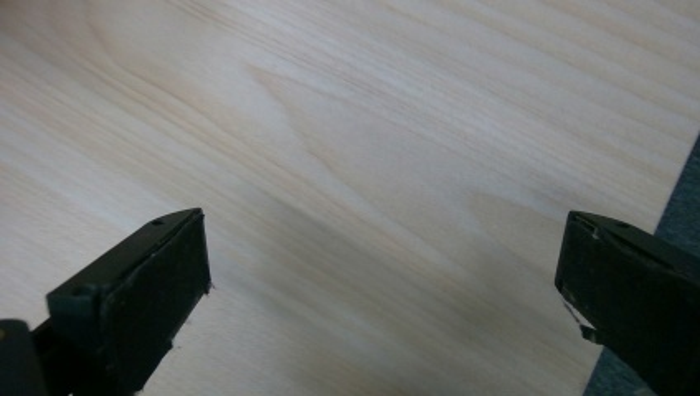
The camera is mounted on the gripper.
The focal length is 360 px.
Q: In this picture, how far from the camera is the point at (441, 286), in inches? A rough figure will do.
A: About 5 in.
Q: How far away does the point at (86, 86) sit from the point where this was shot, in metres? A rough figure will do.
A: About 0.13 m.
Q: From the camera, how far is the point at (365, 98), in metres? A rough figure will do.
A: About 0.12 m.
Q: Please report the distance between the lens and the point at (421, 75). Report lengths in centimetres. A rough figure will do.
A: About 12 cm.
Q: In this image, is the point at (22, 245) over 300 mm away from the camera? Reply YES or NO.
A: NO.
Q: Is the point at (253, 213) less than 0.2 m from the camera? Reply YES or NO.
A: YES.
